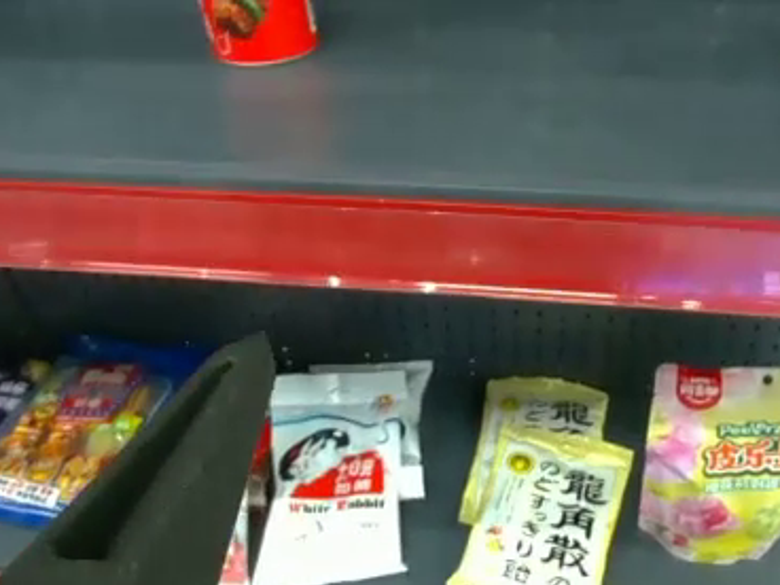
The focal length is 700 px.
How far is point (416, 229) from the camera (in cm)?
30.5
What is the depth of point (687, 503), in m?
0.605
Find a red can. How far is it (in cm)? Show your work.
Location: (276, 41)
Edges: (208, 32), (316, 32)
Size in pixels = 316 - 208 = 108 px
Actual size: about 6.2 cm
Depth = focal length * actual size / size in pixels = 700 * 6.2 / 108 = 40.2 cm
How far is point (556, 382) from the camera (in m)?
0.795
